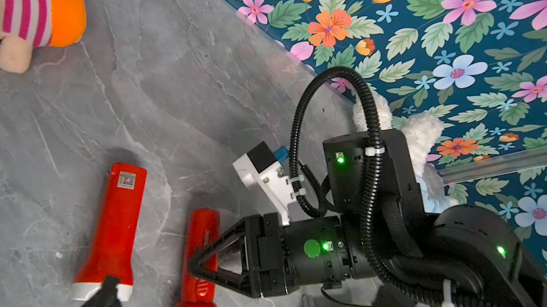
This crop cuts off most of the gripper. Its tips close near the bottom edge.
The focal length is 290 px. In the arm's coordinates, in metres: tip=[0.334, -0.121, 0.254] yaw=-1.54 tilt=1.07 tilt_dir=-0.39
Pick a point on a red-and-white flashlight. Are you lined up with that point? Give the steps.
Red-and-white flashlight: pixel (114, 229)
Where the gripper would land, going straight down: (95, 292)
Offset right in the image ≈ -0.002 m
Offset up in the image ≈ 0.048 m
Image right, in the arm's axes = (cos(yaw), sin(yaw)) = (cos(-1.54), sin(-1.54)) = (0.031, -1.000)
Image up, in the arm's axes = (-sin(yaw), cos(yaw)) = (1.000, 0.031)
Move = offset right × image right + offset up × image up = -0.002 × (0.031, -1.000) + 0.048 × (1.000, 0.031) = (0.048, 0.003) m
Goal = tip + move = (0.334, -0.121) + (0.048, 0.003) = (0.382, -0.118) m
Distance to move = √(0.048² + 0.003²) = 0.048 m
Lined up (within 0.02 m)? 0.048 ≥ 0.02, so no
